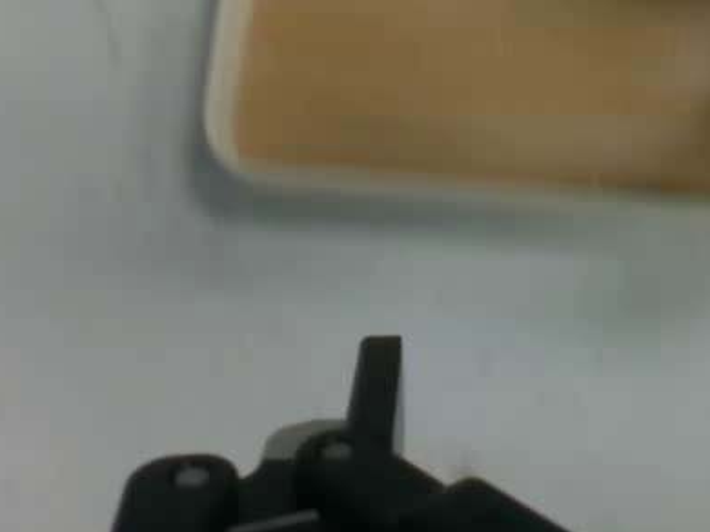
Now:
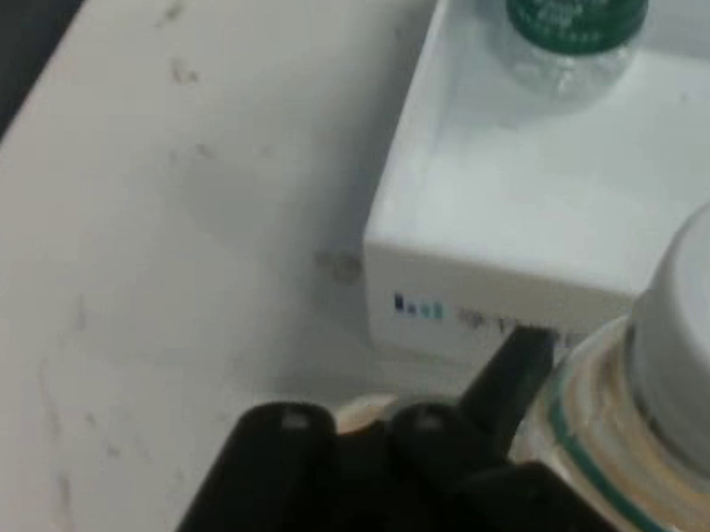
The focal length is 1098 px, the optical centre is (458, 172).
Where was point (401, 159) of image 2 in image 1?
out of view
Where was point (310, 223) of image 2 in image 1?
out of view
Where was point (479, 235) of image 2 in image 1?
out of view
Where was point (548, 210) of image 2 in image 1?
out of view
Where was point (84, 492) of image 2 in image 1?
out of view
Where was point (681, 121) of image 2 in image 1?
out of view
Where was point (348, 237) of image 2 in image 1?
out of view
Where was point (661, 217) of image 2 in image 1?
out of view
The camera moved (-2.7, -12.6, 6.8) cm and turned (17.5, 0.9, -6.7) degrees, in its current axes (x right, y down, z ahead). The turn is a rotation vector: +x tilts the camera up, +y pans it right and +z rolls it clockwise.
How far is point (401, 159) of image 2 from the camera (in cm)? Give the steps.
In image 1: out of view, so can't triangulate
Depth by eye ≈ 38.0 cm
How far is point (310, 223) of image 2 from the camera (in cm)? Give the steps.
In image 1: out of view, so can't triangulate
Depth by eye ≈ 44.5 cm
